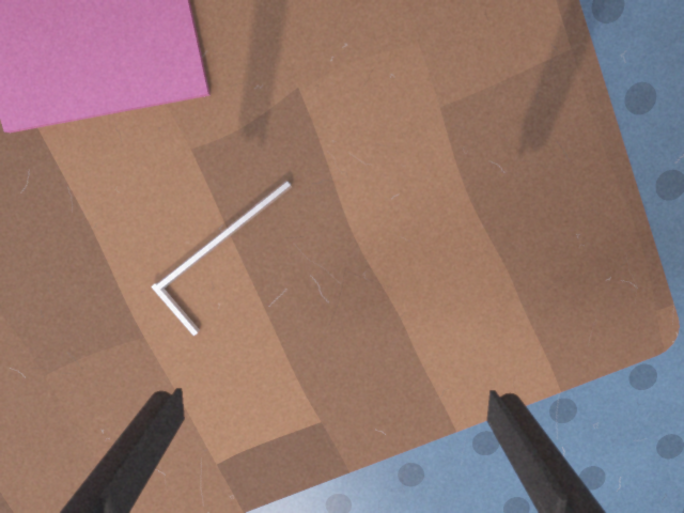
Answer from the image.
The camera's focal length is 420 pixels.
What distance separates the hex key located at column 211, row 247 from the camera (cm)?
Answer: 15.4
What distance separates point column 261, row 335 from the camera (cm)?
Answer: 16.2
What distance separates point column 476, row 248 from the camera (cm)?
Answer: 15.6
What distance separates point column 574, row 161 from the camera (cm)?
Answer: 15.0
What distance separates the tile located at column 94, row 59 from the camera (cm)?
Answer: 14.3
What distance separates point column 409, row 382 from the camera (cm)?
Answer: 16.5
